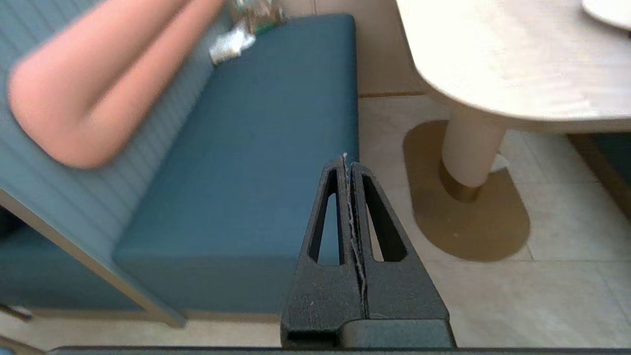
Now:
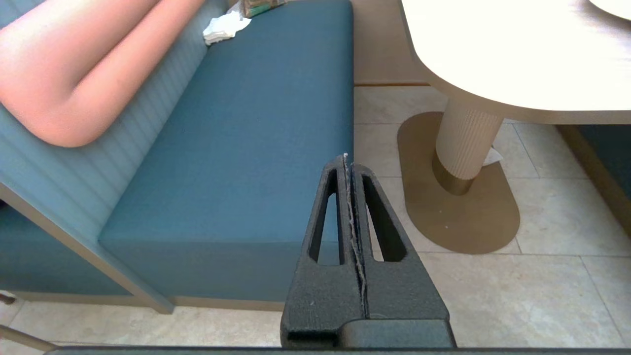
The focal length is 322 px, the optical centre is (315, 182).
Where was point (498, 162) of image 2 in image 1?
[505, 169]
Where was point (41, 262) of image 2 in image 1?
[57, 279]
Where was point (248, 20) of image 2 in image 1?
[253, 39]
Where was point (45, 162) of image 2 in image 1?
[62, 182]
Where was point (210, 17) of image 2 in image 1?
[216, 36]
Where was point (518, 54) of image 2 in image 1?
[516, 64]
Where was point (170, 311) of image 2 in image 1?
[182, 326]
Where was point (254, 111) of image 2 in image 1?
[261, 126]
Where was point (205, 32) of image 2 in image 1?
[212, 52]
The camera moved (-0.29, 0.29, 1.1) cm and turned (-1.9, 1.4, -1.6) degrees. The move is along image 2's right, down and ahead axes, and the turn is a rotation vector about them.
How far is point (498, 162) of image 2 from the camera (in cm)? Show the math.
Match in image 1: (505, 169)
Lens distortion: small
Corrected for the turn = (505, 169) rotated by (1.9, -1.4, 1.6) degrees = (495, 164)
Disparity in x = 495 − 498 = -3 px, too small to triangulate
Depth by eye ≈ 128.7 cm
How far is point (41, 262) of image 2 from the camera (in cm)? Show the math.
Match in image 1: (57, 279)
Lens distortion: small
Corrected for the turn = (57, 279) rotated by (1.9, -1.4, 1.6) degrees = (44, 262)
Disparity in x = 44 − 41 = 3 px, too small to triangulate
Depth by eye ≈ 65.2 cm
